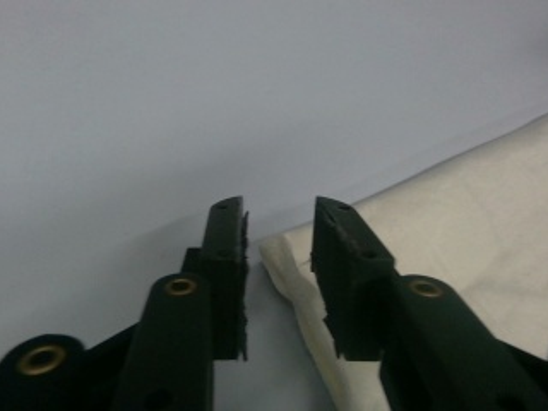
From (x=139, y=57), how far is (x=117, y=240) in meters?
0.091

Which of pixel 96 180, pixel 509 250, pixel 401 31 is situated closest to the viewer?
pixel 96 180

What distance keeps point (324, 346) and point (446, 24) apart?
20.9 centimetres

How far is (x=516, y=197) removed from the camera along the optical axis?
16.7cm

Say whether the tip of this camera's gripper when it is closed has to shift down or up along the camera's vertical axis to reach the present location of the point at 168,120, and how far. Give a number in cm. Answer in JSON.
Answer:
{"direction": "up", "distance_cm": 4.2}

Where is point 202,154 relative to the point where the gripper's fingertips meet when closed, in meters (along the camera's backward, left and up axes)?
(-0.031, 0.029, 0.027)

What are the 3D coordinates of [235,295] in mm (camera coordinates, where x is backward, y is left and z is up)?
(-78, 8, -19)

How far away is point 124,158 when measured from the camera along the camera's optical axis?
0.137 meters

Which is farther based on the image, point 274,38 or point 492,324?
point 274,38

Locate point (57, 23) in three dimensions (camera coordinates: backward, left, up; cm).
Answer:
(-16.6, 10.1, 8.5)

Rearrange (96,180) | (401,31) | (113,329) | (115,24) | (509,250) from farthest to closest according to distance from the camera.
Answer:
1. (401,31)
2. (115,24)
3. (509,250)
4. (96,180)
5. (113,329)

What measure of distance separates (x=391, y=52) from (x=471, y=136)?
62 millimetres

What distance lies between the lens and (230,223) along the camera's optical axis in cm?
9.0

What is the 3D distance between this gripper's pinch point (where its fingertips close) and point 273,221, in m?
0.023

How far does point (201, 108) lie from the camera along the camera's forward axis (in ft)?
0.513

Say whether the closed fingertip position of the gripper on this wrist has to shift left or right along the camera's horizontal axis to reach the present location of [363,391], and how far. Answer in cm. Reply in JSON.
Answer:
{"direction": "right", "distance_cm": 2.1}

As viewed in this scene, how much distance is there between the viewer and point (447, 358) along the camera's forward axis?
54 mm

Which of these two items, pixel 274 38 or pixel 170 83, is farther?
pixel 274 38

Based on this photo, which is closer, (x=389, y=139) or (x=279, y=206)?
(x=279, y=206)

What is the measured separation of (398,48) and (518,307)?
139mm

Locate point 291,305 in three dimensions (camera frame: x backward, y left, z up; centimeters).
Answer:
(-11.5, -0.5, -3.1)

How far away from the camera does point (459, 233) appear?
5.94 inches

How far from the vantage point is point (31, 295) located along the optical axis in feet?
0.353

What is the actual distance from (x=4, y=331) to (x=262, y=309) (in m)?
0.076

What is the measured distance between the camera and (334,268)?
84 mm

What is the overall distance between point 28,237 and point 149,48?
0.101 meters

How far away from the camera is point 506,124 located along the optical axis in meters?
0.191
